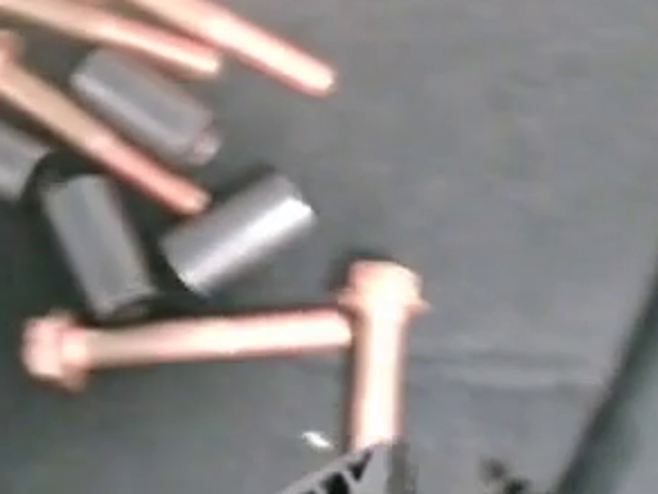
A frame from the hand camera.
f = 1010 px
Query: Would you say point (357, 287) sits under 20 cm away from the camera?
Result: no
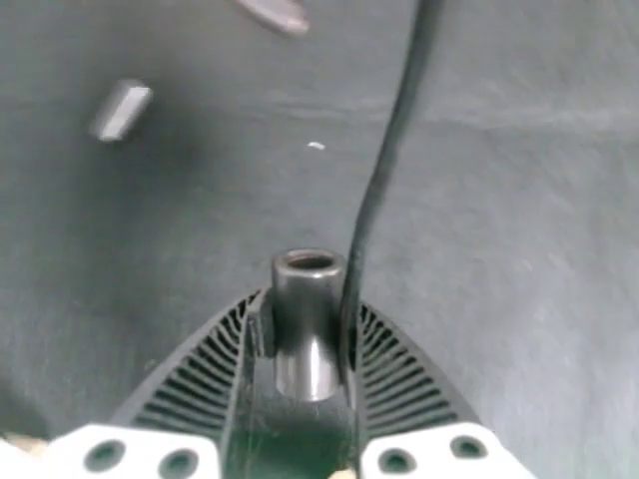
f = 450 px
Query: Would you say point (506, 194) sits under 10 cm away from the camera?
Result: no
